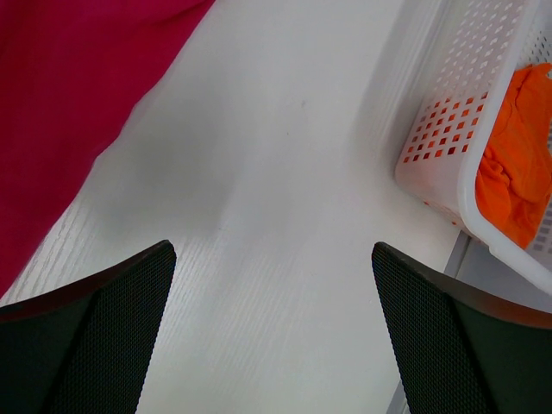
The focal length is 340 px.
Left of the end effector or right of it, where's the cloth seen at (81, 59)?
left

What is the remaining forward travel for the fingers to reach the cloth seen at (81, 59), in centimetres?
10.8

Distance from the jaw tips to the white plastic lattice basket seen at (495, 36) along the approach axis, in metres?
0.170

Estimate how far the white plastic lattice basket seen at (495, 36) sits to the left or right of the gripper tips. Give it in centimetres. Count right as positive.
16.1

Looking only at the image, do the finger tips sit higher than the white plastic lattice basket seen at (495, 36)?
no

